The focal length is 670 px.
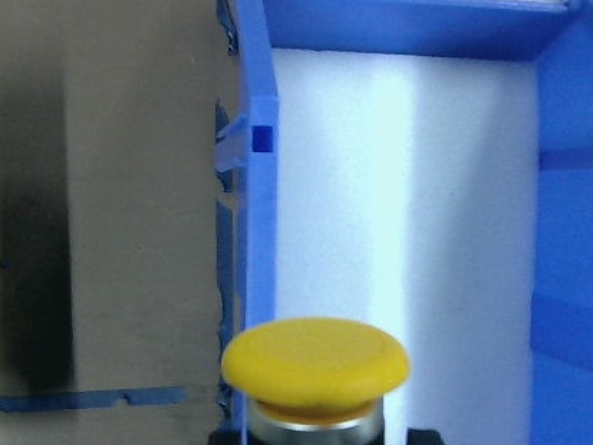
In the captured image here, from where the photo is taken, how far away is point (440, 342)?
39.0cm

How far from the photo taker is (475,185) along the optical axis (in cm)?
39.2

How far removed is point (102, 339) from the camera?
1.243 ft

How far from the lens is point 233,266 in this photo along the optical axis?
1.289 feet

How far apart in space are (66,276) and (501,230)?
9.93 inches

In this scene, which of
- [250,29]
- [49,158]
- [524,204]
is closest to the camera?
[250,29]

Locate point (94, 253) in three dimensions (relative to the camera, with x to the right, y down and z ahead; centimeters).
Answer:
(-11.5, 1.8, 37.6)

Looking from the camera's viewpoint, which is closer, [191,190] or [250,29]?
[250,29]

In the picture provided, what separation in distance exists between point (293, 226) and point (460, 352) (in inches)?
4.90

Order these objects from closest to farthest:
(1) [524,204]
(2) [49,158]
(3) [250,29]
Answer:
(3) [250,29]
(2) [49,158]
(1) [524,204]

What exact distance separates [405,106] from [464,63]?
44 millimetres

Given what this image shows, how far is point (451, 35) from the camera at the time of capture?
1.215 feet

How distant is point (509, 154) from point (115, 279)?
0.24m

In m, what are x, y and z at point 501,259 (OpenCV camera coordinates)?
(0.120, 0.022, 0.396)

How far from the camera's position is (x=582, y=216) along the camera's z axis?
364 millimetres

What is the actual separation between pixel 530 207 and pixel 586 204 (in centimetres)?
4.2

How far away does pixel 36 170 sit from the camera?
367mm

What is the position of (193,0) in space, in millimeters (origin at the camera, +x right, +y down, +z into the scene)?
(-59, -127, 383)

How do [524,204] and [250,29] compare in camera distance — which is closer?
[250,29]

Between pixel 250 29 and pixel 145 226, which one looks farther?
pixel 145 226

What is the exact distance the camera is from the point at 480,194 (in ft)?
1.29

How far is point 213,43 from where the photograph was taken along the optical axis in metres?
0.39

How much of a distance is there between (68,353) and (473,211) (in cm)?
24.6
